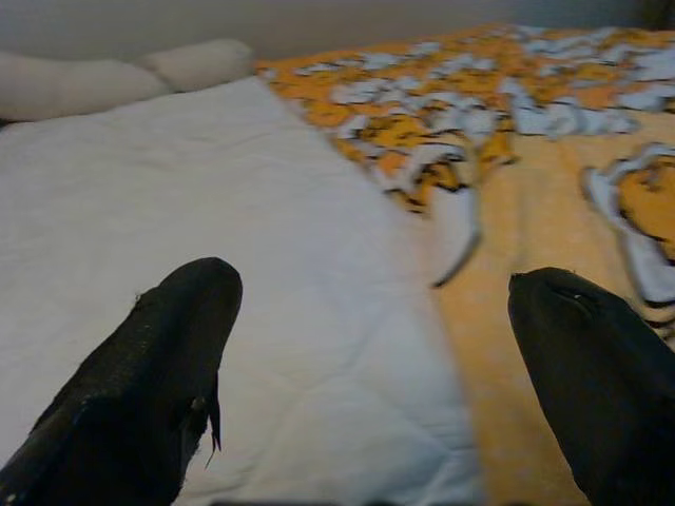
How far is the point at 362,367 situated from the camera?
34.3 cm

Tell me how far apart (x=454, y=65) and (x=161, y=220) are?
2.571 feet

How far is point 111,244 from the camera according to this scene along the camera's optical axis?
1.725 ft

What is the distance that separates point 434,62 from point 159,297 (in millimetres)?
1132

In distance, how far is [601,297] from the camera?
7.7cm

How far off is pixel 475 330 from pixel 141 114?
0.994 meters

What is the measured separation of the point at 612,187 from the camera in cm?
44.6

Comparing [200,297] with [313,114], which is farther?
[313,114]

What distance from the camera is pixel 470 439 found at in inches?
12.93

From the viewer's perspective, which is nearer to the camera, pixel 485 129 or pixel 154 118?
pixel 485 129

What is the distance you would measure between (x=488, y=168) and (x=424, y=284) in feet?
0.597

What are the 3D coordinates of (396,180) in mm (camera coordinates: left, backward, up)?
(-74, -551, 94)

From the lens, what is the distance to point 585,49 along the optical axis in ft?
3.247

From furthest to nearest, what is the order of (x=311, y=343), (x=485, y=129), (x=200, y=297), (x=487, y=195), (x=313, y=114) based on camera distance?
(x=313, y=114) → (x=485, y=129) → (x=487, y=195) → (x=311, y=343) → (x=200, y=297)

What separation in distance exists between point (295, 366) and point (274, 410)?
38 millimetres

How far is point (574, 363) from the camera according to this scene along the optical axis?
0.075 meters

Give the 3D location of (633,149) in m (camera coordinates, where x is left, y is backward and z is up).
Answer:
(-0.356, -0.511, 0.127)

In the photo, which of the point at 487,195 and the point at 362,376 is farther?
the point at 487,195

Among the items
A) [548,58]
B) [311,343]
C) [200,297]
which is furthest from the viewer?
[548,58]

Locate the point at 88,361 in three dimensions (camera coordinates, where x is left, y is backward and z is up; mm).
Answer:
(37, -63, -16)

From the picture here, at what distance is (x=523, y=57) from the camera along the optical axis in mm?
1012

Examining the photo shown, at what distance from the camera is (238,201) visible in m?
0.575

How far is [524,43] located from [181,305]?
1310mm
